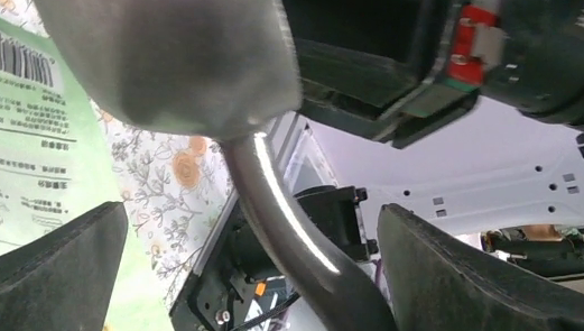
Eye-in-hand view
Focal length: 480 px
- sensor-to-point at (104, 190) distance: 30.2 centimeters
- line length the point at (16, 269) to the point at (484, 12): 11.8 centimeters
- more distant: the point at (575, 187) or the point at (146, 265): The point at (575, 187)
- the point at (16, 269) vs the point at (147, 232) farther: The point at (147, 232)
- line length the point at (147, 232) to the point at (104, 190): 12.0 centimeters
- range to the point at (489, 61): 11.6 centimeters
